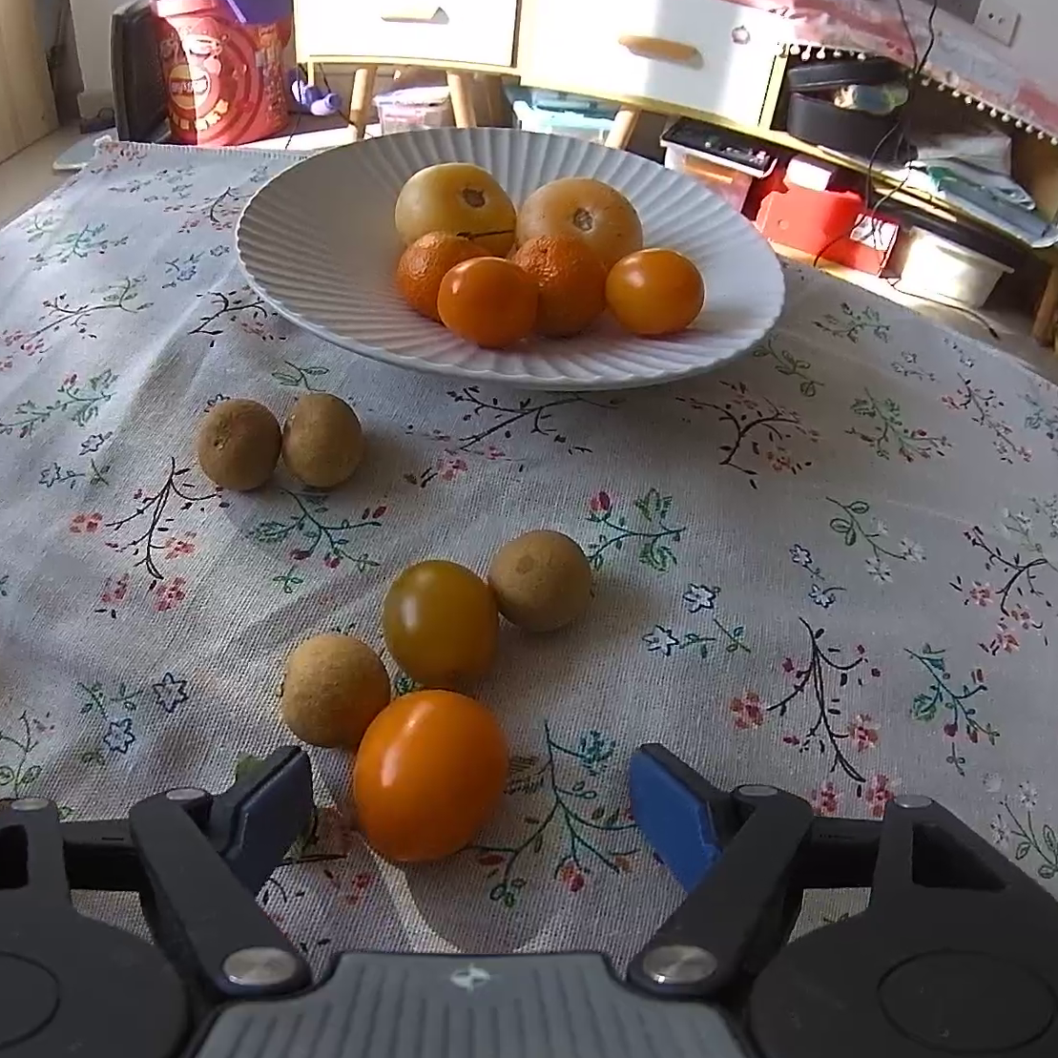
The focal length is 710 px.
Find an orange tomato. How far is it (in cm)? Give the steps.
Position in the image: (431, 775)
Edges: (430, 689), (430, 861)
Size in the image = 861 − 689 = 172 px
Physical size ≈ 3.6 cm
Depth = focal length × physical size ÷ size in the image = 710 × 3.6 ÷ 172 = 14.9 cm
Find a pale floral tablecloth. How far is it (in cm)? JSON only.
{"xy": [903, 556], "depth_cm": 20.4}
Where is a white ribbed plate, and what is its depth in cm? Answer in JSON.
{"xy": [302, 232], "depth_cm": 24.3}
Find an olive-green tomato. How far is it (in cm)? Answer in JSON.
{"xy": [439, 618], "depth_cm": 16.1}
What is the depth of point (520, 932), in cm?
13.5
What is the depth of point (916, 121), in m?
0.745
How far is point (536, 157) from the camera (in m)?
0.293
